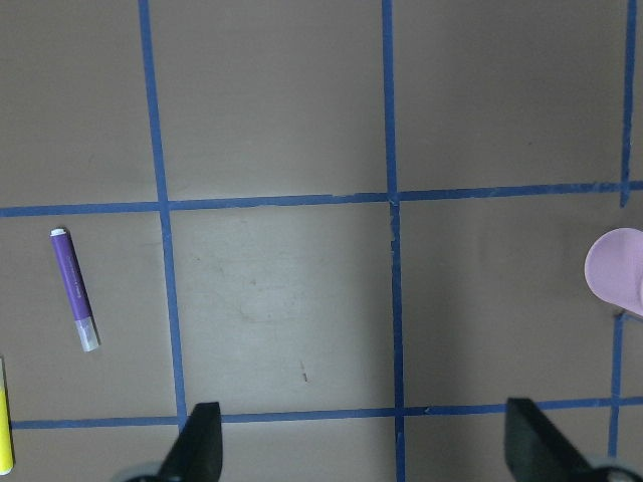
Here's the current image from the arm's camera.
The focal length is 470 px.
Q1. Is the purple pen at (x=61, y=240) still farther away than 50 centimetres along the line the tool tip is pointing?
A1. No.

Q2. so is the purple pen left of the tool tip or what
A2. Yes.

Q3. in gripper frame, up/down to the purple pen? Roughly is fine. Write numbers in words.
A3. Two centimetres up.

